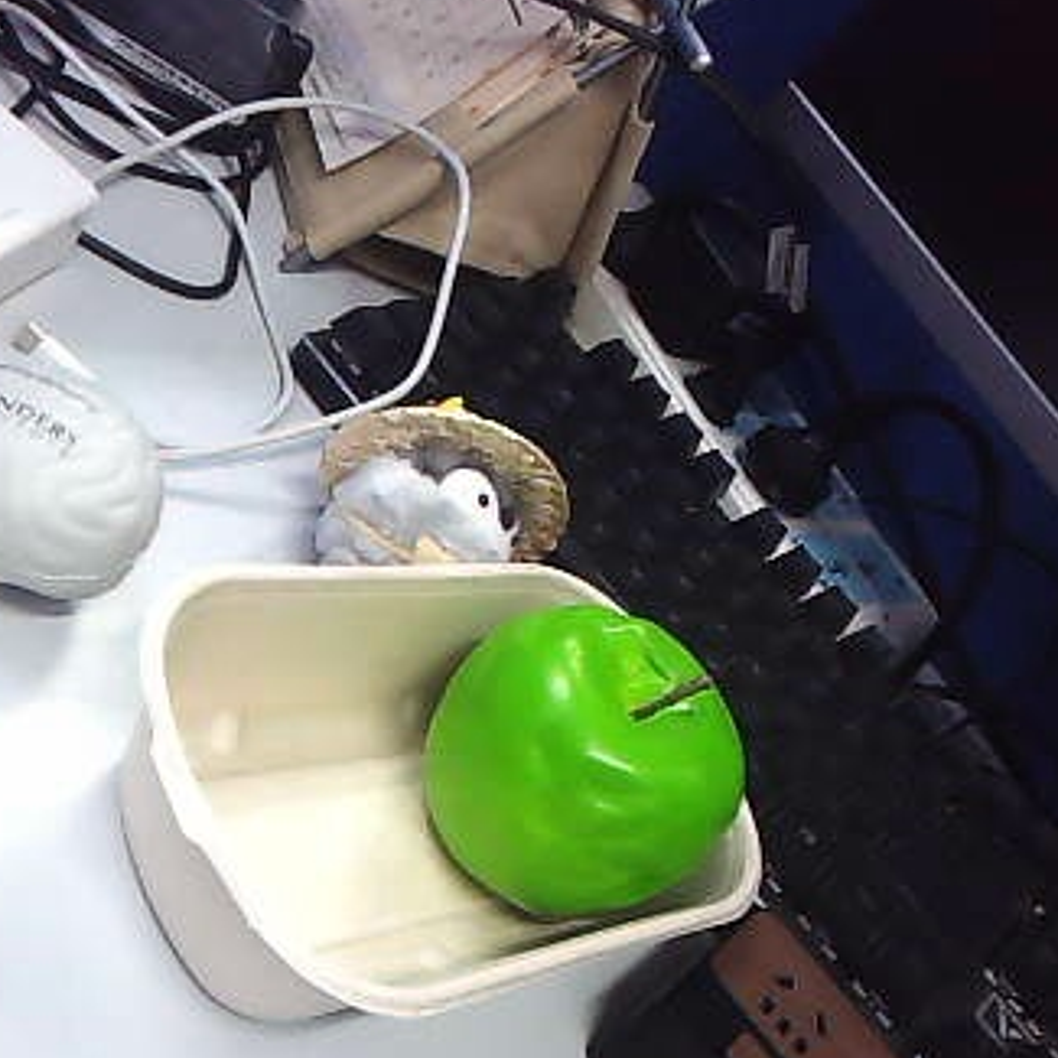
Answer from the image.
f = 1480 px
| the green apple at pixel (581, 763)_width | 3 in |
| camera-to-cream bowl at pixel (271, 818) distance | 15 in |
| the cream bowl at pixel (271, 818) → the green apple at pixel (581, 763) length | 3 in |
